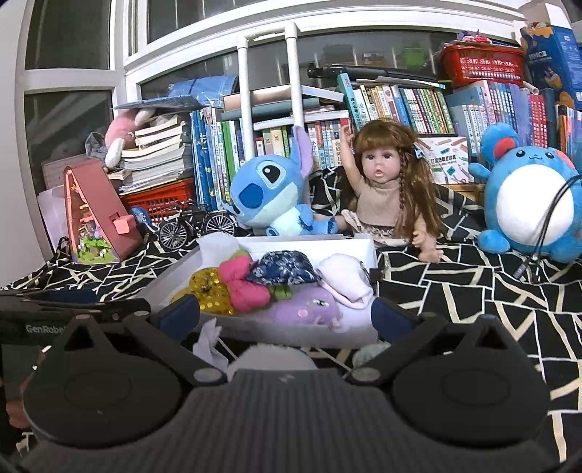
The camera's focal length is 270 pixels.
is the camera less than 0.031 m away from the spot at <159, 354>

no

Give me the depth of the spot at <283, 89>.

It's roughly 52.9 cm from the lens.

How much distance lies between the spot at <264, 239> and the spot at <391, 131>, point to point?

My estimate is 27.8 cm.

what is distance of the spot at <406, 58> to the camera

About 63.8 cm from the camera.

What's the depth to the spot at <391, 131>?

38.1 cm, roughly.

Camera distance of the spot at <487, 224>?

I'd estimate 38.4 cm.

